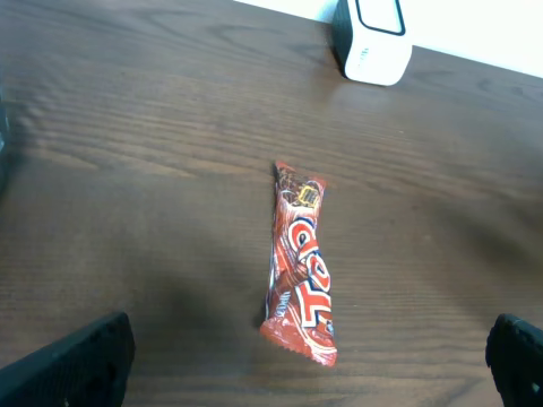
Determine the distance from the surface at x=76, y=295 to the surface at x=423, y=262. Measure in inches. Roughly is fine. ~11 inches
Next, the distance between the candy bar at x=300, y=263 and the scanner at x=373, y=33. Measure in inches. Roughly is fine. 13 inches or so.
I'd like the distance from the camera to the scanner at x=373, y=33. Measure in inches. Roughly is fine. I'd estimate 18 inches.
